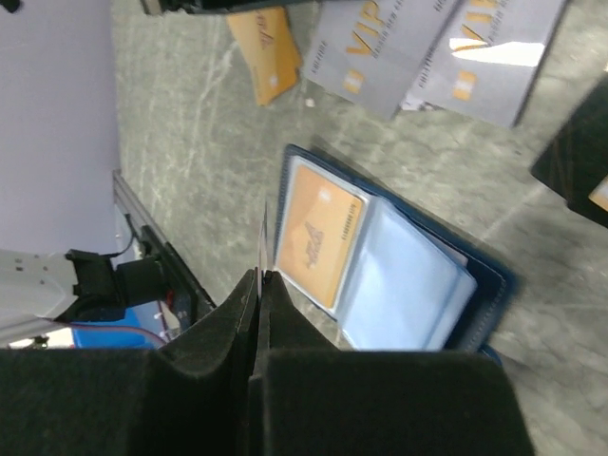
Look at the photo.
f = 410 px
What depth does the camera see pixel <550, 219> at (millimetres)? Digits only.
168
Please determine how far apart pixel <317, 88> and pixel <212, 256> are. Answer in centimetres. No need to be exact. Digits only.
25
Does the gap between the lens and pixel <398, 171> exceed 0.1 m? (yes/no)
Yes.
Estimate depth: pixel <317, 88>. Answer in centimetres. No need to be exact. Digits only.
26
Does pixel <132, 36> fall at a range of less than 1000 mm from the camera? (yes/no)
Yes.
